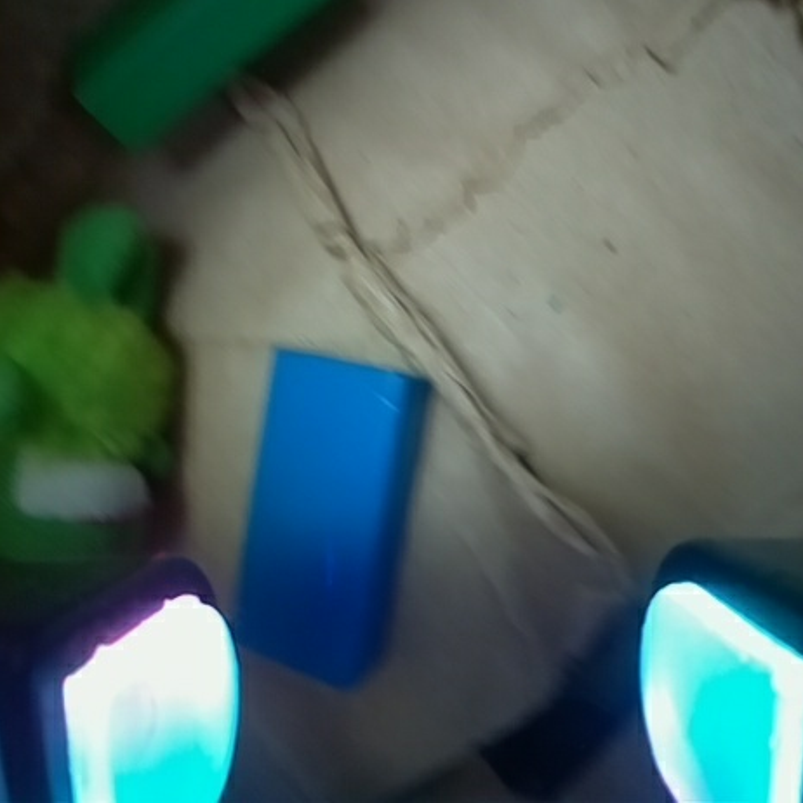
Does the blue block located at x=345, y=421 measure less than 3 inches in width?
Yes
Which way, up or down in the image, would the yellow-green plush toy located at x=58, y=369 have to slide to end up at the dark green block located at x=183, y=37?
Up
Seen in the photo, is the yellow-green plush toy located at x=58, y=369 positioned left or right of the blue block located at x=345, y=421?
Left
